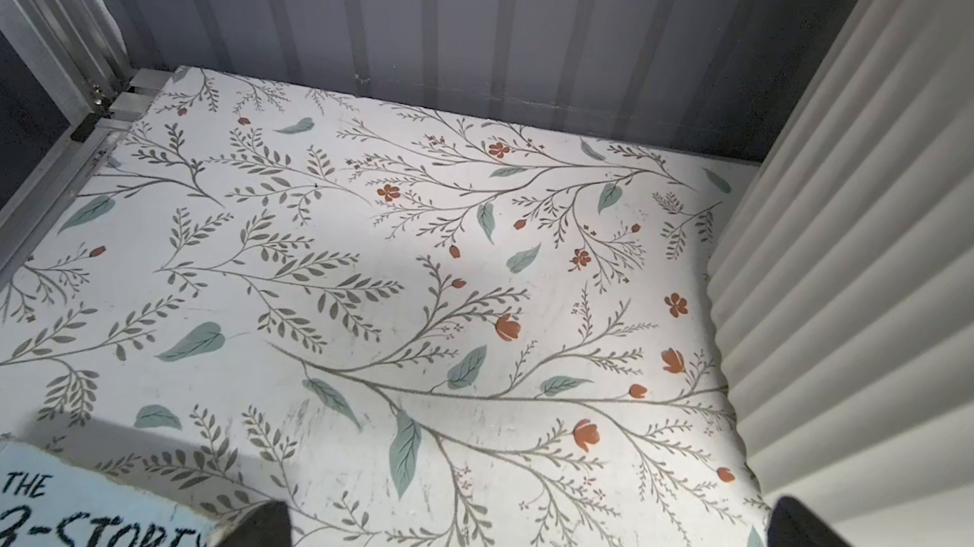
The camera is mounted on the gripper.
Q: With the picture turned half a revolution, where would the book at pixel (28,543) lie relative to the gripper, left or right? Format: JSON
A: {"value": "right"}
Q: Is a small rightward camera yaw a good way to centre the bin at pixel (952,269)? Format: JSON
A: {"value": "yes"}
